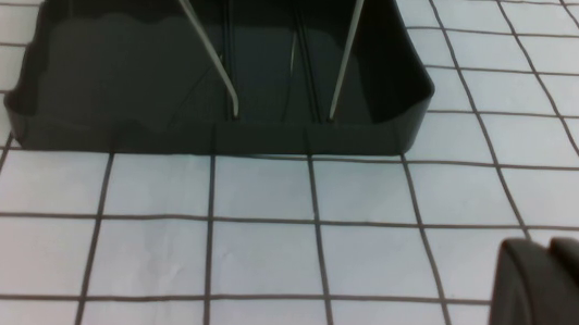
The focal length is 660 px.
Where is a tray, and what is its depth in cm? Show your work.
Location: (121, 67)
Opposite edges: (24, 55), (418, 55)
Span in pixels = 418 − 24 = 394 px
True span ≈ 21.8 cm
Depth = focal length × true span ÷ span in pixels = 660 × 21.8 ÷ 394 = 36.5 cm
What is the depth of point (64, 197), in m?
0.307
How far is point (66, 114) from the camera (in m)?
0.351
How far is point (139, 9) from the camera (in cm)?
42.5
